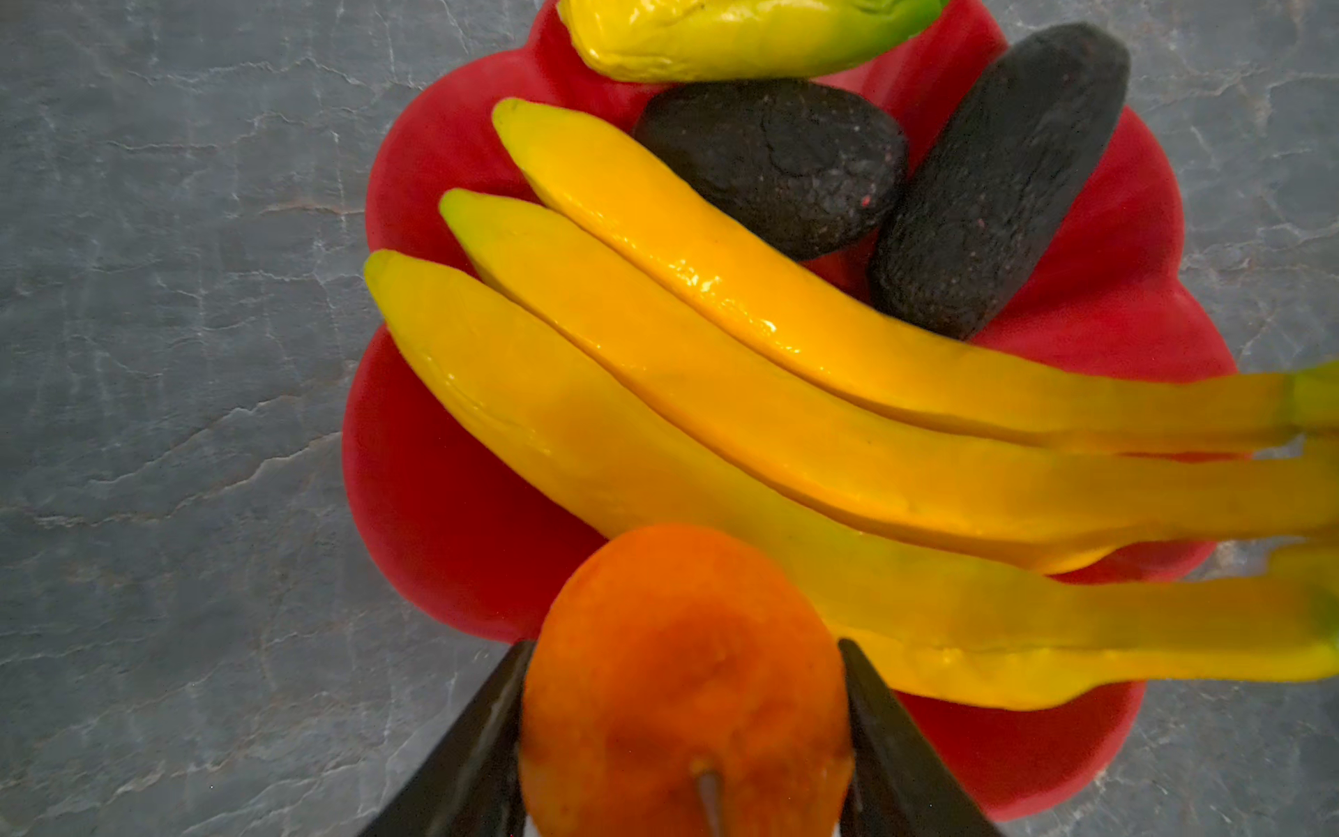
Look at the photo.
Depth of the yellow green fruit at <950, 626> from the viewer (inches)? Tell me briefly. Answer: Roughly 4.3 inches.
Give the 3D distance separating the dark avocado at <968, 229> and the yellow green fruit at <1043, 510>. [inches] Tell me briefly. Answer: I'd say 3.2 inches.
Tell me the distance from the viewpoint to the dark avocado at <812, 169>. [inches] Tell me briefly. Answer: Somewhere near 5.6 inches.
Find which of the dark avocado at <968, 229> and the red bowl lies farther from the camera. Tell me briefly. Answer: That would be the dark avocado.
